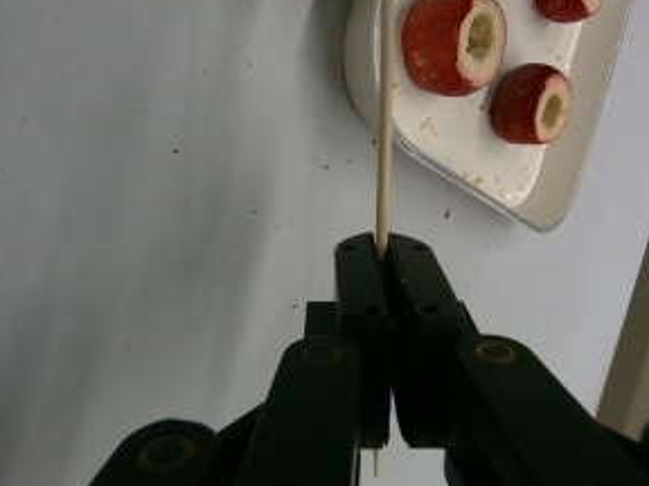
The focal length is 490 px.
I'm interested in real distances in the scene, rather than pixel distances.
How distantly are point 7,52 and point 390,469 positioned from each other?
0.603 feet

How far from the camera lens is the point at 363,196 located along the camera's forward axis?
152 millimetres

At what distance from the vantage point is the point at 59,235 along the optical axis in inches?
3.77

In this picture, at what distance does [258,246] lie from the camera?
0.422 feet

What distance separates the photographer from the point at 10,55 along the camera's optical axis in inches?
3.34

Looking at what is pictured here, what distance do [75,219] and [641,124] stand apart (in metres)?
0.354

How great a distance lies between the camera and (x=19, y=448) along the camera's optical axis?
0.098m

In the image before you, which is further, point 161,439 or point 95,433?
point 95,433

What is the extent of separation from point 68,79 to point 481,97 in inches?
5.49

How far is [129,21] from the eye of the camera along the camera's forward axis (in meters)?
0.097

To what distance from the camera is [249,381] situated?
0.136 metres

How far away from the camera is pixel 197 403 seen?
0.126m

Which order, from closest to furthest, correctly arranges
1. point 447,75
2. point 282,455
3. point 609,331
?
point 282,455 < point 447,75 < point 609,331

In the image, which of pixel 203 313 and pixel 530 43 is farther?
pixel 530 43

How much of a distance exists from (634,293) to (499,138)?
1.321 meters

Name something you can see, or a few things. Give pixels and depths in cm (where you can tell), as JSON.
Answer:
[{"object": "white tray", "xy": [537, 187], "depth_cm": 22.3}, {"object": "cored strawberries", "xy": [454, 37], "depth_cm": 13.2}, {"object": "wooden skewer", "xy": [384, 106]}]

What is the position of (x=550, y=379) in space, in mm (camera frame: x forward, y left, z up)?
(62, -29, -18)

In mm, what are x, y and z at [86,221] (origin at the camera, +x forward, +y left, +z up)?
(99, 47, 4)
